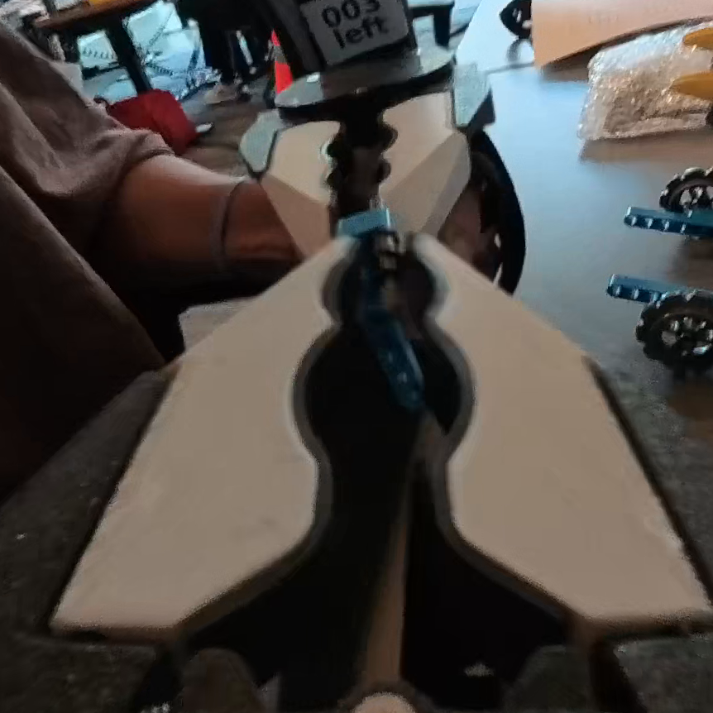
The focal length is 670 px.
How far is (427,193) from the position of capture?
0.580 feet

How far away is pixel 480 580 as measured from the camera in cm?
7.0

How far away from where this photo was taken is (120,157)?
43.9cm

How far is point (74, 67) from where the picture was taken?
388.3 cm

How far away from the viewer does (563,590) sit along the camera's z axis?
0.219 feet

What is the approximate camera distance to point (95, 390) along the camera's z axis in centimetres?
36.6

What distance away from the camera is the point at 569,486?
0.077 metres

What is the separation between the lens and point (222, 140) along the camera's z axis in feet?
10.864

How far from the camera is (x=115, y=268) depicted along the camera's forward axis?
1.437ft
